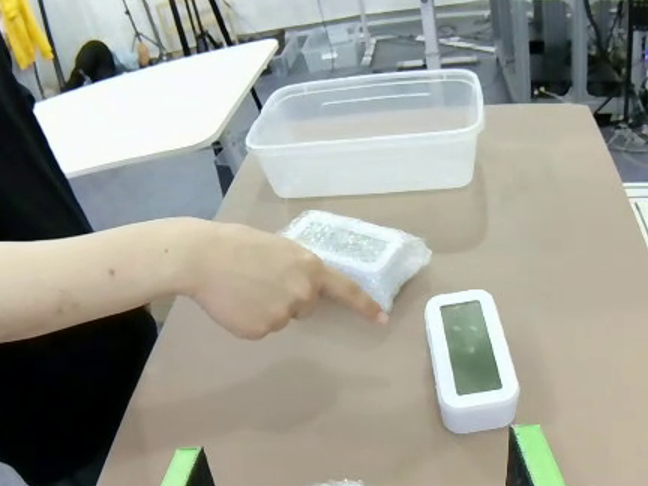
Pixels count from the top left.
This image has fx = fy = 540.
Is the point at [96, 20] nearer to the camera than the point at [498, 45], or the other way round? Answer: The point at [498, 45]
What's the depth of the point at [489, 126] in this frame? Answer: 34in
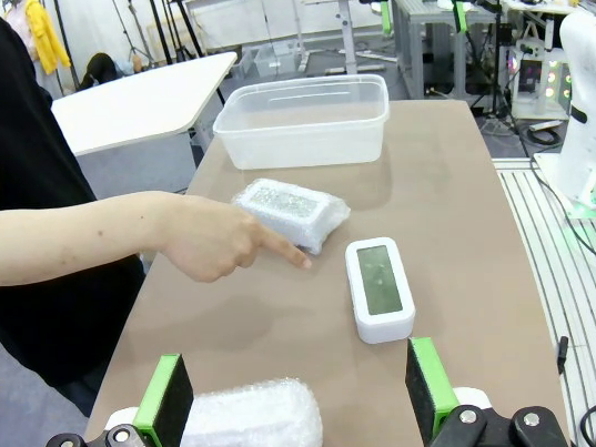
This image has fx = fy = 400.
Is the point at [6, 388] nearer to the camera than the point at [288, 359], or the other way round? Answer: The point at [288, 359]
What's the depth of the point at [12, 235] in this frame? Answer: 13in
